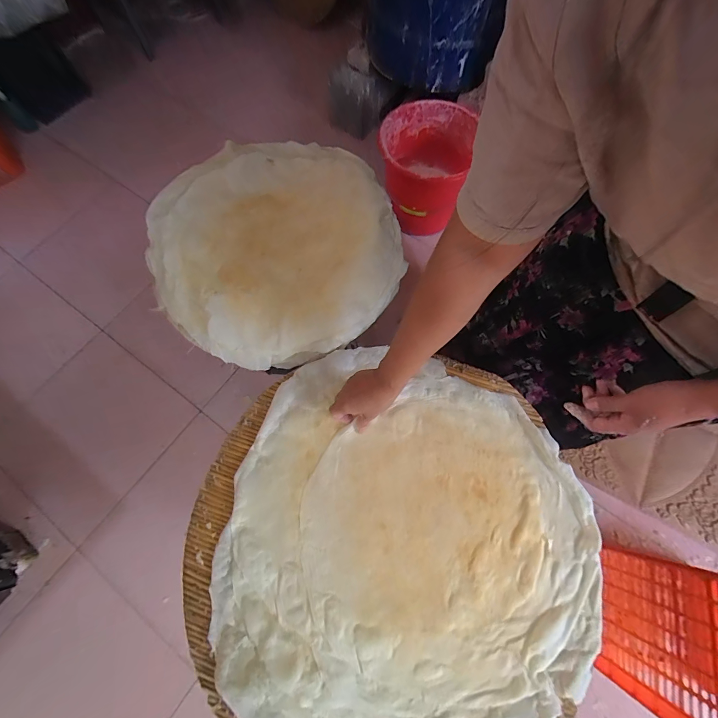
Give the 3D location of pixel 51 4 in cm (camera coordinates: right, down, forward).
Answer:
(-103.2, -119.1, 115.0)

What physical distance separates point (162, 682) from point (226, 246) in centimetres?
110.3

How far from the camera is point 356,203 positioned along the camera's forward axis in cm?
72.5

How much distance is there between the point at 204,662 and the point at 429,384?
545 millimetres

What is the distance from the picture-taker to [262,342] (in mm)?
627

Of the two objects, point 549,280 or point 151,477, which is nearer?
point 549,280

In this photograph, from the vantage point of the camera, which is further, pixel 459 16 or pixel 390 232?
pixel 459 16

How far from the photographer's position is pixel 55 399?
108.0 centimetres

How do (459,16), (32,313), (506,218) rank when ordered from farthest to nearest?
(32,313) > (459,16) > (506,218)

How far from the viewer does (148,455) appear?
106.4 cm

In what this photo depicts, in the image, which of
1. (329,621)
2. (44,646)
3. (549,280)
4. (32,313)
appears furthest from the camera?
(32,313)

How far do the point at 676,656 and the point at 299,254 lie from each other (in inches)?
41.95

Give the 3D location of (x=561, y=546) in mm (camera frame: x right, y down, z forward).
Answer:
(321, 297, 542)

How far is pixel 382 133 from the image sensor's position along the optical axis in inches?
42.82

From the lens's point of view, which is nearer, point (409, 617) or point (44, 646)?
point (409, 617)

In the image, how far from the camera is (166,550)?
994mm

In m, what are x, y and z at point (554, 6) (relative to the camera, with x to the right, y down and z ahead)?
(0.101, -0.183, 0.178)

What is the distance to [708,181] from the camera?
0.19 m

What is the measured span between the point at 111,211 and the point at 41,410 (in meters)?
0.86

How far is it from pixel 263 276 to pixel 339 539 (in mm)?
495

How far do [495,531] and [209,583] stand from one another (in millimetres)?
452

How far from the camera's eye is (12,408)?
1.06 m

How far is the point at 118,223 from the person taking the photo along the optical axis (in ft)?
4.79
